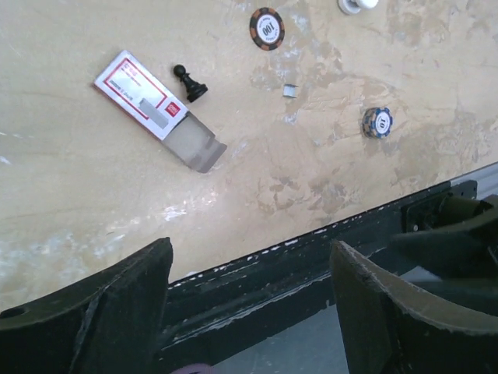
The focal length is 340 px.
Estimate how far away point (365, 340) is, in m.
0.098
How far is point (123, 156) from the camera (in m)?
0.285
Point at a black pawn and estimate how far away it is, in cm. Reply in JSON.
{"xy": [196, 89], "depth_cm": 29.7}
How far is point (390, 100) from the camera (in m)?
0.450
